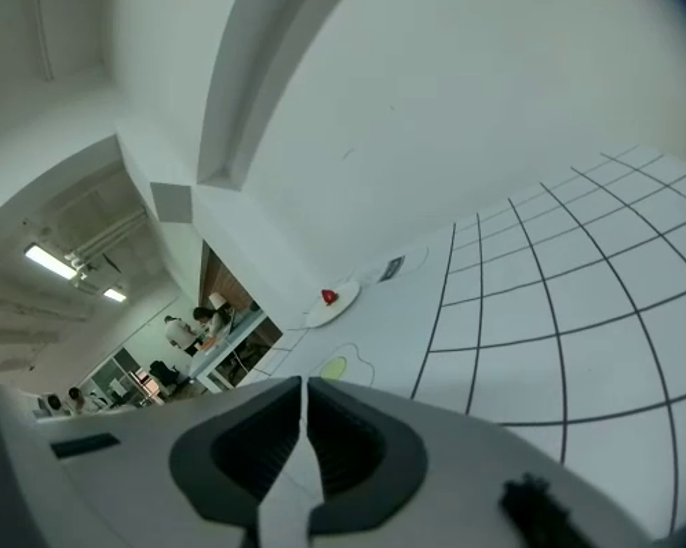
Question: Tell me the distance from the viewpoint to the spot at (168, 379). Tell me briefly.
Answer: I'd estimate 368.7 centimeters.

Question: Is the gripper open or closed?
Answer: The gripper's fingers look closed or nearly closed.

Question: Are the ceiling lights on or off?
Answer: On

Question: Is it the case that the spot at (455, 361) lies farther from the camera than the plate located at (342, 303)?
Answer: nope

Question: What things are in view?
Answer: A gripper, a white surface with a black grid, a white plate with a red object on it, a yellow-green object, and people at a table in the background.

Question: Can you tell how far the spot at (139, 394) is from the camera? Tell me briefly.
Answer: Estimated at 316.6 centimeters.

